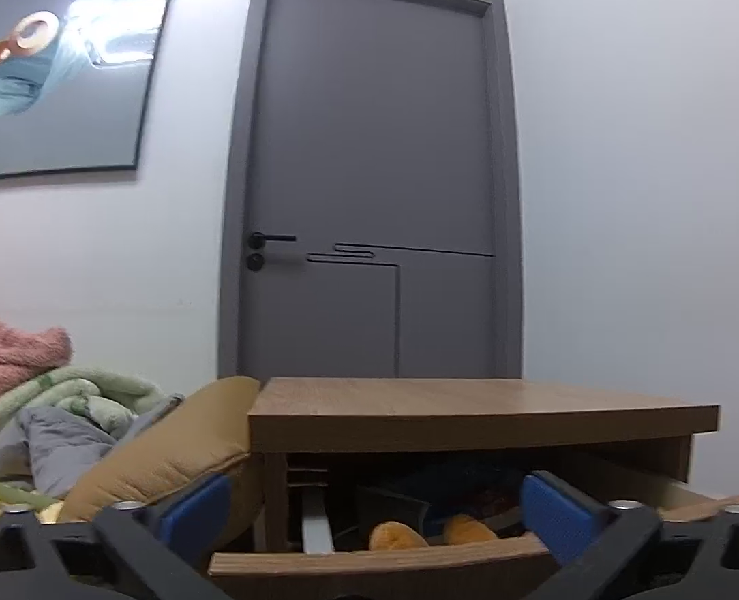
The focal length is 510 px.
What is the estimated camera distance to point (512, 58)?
1641 mm

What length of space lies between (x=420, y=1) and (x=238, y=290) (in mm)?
1256

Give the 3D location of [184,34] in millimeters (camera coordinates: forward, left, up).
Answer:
(1413, 597, 874)

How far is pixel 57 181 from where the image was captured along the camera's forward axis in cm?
129.8

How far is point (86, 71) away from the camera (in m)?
1.31

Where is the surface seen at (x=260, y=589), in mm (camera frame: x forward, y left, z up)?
(149, 38, -97)

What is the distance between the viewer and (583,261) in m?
1.26

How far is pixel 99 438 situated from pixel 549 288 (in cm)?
123.4

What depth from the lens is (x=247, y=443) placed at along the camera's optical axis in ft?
1.08

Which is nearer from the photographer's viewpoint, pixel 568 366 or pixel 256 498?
pixel 256 498

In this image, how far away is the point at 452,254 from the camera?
1621 millimetres

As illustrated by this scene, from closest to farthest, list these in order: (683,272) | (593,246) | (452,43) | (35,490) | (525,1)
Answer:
(35,490), (683,272), (593,246), (525,1), (452,43)

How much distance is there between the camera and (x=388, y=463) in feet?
1.53

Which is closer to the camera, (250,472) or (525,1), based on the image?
(250,472)

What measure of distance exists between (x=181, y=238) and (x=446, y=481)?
1.17m

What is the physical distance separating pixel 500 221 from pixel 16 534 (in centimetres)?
165.7

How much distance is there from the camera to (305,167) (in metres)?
1.53

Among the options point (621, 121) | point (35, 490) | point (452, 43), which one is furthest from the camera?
point (452, 43)

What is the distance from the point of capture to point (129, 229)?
53.14 inches

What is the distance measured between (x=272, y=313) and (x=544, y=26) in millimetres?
1260

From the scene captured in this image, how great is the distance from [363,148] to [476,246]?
19.10 inches

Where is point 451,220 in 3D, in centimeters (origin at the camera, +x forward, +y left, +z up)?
(162.9, -26.5, 26.2)

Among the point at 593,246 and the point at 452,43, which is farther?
the point at 452,43
